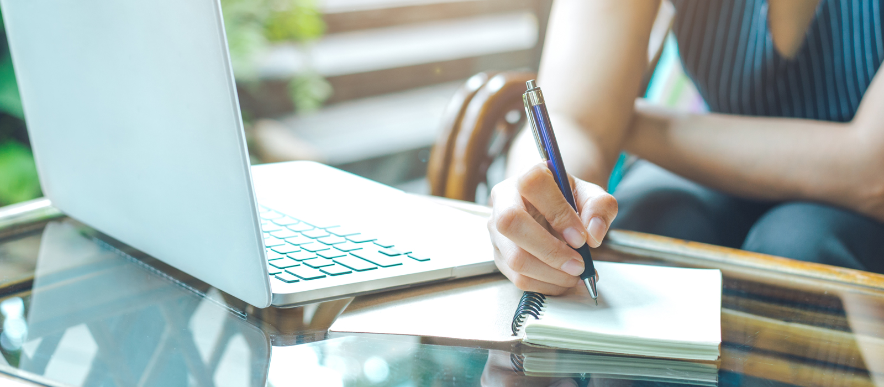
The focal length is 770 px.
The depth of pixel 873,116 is 68 cm.
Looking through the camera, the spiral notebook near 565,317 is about 44 cm away.
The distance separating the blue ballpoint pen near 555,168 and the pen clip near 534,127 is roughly 3 cm.
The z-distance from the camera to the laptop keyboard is 51 cm.
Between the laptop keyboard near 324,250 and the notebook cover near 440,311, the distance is 10 cm.
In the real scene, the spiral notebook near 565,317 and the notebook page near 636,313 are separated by 4 cm, point to point.
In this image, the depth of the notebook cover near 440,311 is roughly 47 cm.
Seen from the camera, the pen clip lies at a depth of 47 cm.
